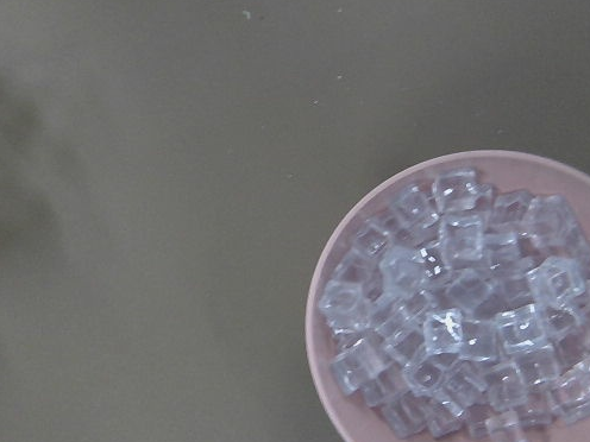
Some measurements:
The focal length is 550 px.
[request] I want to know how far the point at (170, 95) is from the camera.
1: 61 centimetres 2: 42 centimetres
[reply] 2
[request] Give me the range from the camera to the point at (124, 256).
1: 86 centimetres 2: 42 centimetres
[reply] 2
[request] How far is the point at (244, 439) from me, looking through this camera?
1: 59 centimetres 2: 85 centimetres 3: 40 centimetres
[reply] 3
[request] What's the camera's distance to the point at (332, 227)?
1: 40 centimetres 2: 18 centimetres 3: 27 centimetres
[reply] 1
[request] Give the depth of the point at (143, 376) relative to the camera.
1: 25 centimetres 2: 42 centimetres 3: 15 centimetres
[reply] 2
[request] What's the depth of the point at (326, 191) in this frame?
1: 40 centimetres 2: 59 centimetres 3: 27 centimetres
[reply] 1
